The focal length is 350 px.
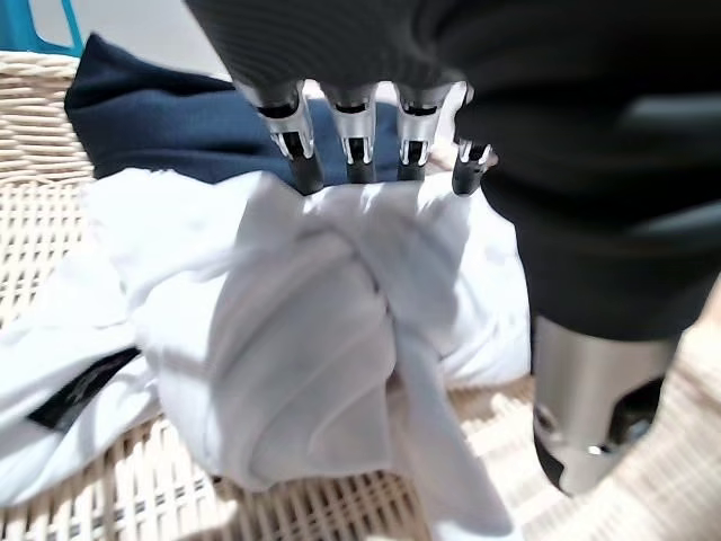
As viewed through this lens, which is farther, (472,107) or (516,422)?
(516,422)

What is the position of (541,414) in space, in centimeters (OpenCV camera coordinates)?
(3.9, 2.8, 8.0)

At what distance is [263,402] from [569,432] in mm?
87

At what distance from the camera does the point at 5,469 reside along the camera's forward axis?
0.111 metres

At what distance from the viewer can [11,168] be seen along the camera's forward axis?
0.682 ft

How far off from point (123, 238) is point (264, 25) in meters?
0.098

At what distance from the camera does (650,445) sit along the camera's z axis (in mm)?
163

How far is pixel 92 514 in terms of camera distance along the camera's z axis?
11.7 cm

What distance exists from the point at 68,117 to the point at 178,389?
158 millimetres

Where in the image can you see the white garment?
[317, 339]

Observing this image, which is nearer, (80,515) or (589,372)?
(589,372)

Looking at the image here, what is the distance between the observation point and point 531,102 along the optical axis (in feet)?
0.172

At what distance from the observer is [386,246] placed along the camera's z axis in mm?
140

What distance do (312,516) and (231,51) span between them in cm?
14.3

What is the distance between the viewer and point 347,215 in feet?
0.458

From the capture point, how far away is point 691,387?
181 mm

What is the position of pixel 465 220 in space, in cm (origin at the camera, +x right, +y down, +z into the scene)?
(3.9, -2.8, 14.3)

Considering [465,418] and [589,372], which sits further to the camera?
[465,418]
